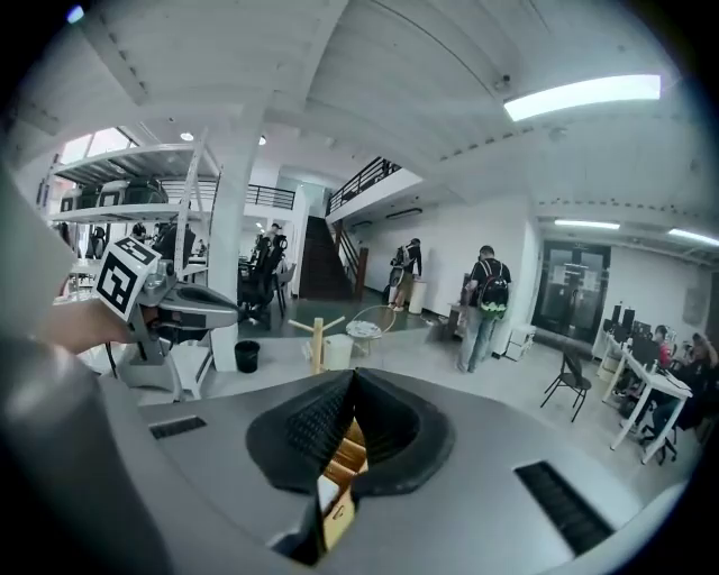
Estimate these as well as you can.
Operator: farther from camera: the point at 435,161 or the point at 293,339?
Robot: The point at 435,161.
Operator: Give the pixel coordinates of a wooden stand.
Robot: 317,338
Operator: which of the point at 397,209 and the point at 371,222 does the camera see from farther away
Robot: The point at 371,222.
